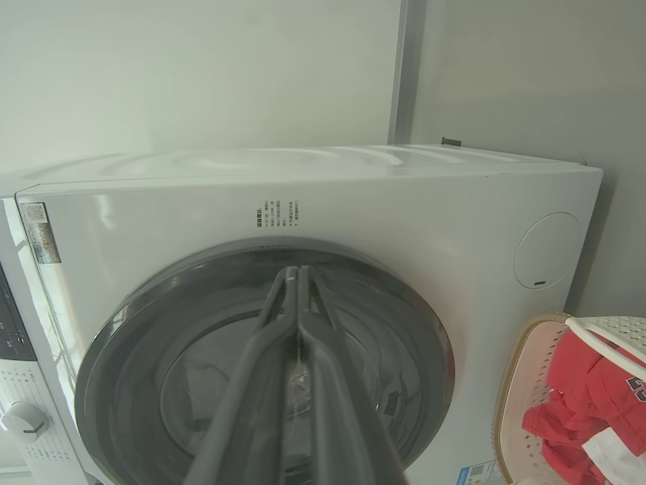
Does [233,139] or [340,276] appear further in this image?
[233,139]

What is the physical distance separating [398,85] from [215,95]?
50.2 centimetres

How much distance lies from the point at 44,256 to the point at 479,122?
2.599ft

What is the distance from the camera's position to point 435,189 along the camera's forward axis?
0.404 metres

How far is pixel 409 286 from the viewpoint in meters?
0.428

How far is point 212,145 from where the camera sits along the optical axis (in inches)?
36.17

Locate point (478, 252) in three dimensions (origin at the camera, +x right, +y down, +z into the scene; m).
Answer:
(0.202, 0.013, 0.437)

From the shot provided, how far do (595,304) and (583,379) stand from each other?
150 millimetres

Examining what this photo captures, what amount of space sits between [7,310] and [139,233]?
21.6 centimetres

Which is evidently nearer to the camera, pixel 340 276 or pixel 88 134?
pixel 340 276

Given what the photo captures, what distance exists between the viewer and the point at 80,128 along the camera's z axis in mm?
840

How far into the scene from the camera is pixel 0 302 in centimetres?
37.9

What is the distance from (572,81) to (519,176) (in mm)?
227

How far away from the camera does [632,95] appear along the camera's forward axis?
0.427 metres

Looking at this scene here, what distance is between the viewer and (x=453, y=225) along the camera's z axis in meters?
0.420

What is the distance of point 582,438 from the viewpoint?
379 mm

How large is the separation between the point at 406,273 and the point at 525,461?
0.348 m

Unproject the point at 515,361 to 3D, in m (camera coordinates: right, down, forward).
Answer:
(0.259, 0.160, 0.437)

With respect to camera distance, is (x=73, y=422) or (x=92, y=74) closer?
(x=73, y=422)

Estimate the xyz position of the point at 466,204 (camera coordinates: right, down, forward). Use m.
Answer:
(0.177, -0.046, 0.416)

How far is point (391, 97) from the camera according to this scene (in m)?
0.967
